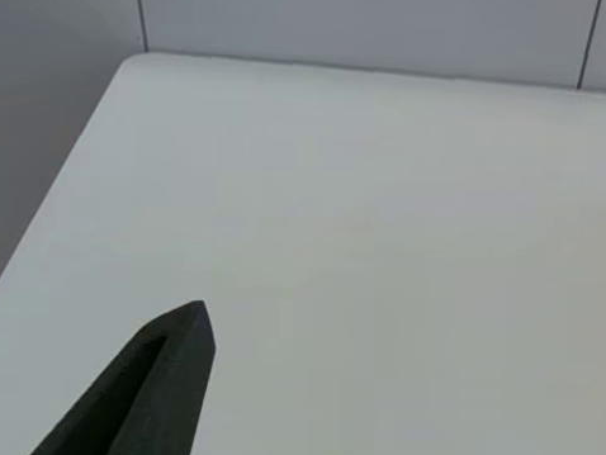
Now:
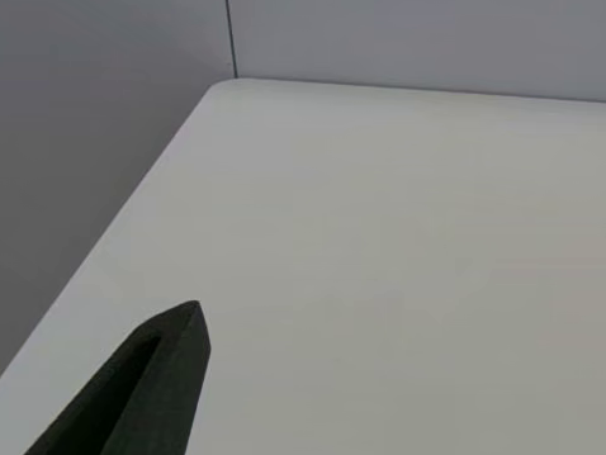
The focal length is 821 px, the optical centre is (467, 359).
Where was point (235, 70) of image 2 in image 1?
[145, 43]
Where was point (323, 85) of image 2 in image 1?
[234, 64]
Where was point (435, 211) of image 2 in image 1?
[344, 202]
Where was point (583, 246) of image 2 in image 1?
[479, 237]
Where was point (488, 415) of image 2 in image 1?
[392, 404]
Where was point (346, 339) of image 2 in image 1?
[265, 334]
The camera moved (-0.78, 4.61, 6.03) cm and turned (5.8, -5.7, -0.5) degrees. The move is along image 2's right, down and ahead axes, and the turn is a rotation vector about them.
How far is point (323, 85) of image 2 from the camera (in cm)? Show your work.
Same point in image 1: (234, 64)
Lens distortion: small
With the camera's turn undone = (234, 64) rotated by (-5.8, 5.7, 0.5) degrees = (328, 159)
Disparity in y = 159 - 85 = 74 px
Pixels from centre = 159 - 359 = -200 px
Depth = (focal length * move down - pixels from centre * move ahead) / disparity = (821 * 4.61 - (-200) * 6.03) / 74 = (3784.81 - (-1206)) / 74 = 4990.81 / 74 = 67.4 cm
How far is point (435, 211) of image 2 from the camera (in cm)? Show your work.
Same point in image 1: (344, 202)
Lens distortion: small
With the camera's turn undone = (344, 202) rotated by (-5.8, 5.7, 0.5) degrees = (429, 287)
Disparity in y = 287 - 211 = 76 px
Pixels from centre = 287 - 359 = -72 px
Depth = (focal length * move down - pixels from centre * move ahead) / disparity = (821 * 4.61 - (-72) * 6.03) / 76 = (3784.81 - (-434.16)) / 76 = 4218.97 / 76 = 55.5 cm
